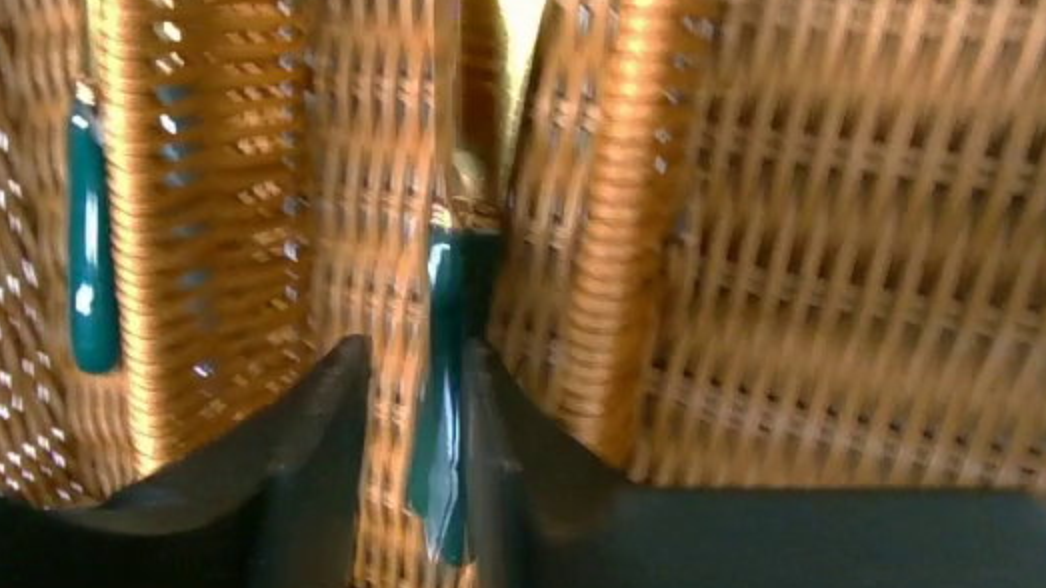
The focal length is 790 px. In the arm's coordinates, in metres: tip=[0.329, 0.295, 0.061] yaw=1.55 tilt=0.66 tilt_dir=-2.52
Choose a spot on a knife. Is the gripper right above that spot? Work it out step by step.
Knife: at (441, 381)
Spot straight below the gripper: (457, 316)
Gap right in the image ~ -0.004 m
Gap up in the image ~ -0.016 m
Image right, in the arm's axes = (cos(yaw), sin(yaw)) = (cos(1.55), sin(1.55)) = (0.021, 1.000)
Image up, in the arm's axes = (-sin(yaw), cos(yaw)) = (-1.000, 0.021)
Move = gap right * image right + gap up * image up = -0.004 * (0.021, 1.000) + (-0.016) * (-1.000, 0.021) = (0.016, -0.004) m
Goal = tip + move = (0.329, 0.295) + (0.016, -0.004) = (0.345, 0.291) m
Distance to move = sqrt(0.016**2 + (-0.004)**2) = 0.016 m
Lined up (within 0.02 m)? 0.016 < 0.02, so yes
